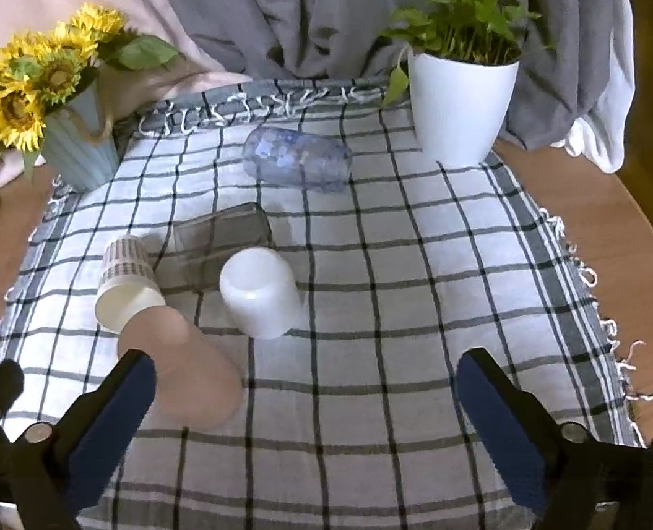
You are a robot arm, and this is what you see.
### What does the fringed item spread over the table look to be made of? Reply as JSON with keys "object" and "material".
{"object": "fringed table covering", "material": "woven fabric"}

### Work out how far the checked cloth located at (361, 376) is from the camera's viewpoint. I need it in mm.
320 millimetres

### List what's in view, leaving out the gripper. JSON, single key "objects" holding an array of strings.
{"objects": ["sunflowers in a grey-blue vase", "green plant in a white pot", "clear bluish printed cup", "smoky grey translucent tumbler", "white rounded cup", "patterned paper cup", "peach-coloured cup", "checked cloth", "wooden table", "grey fabric", "pink fabric", "white fabric"]}

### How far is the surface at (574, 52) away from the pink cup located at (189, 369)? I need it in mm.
540 millimetres

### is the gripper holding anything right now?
No, the jaws are empty.

